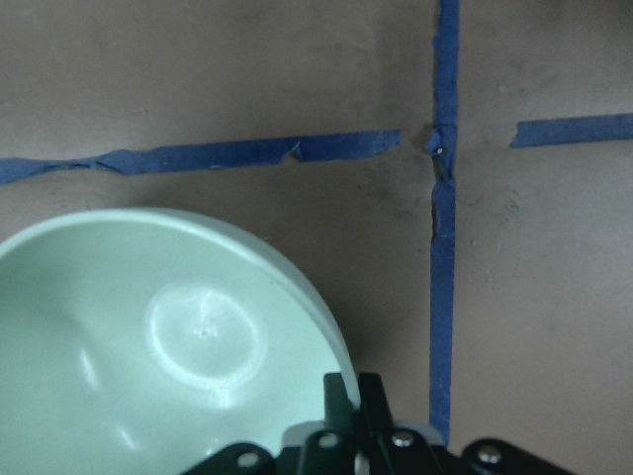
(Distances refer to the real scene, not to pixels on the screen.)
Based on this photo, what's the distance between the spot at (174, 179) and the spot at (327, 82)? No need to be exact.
Just about 7 cm.
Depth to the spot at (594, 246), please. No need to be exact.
Maybe 19 cm.
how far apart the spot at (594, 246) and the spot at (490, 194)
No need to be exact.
~5 cm
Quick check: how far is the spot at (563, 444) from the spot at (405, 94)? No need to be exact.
Roughly 19 cm.
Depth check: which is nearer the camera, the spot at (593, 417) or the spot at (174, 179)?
The spot at (174, 179) is closest.
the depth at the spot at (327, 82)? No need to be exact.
Depth: 17 cm.
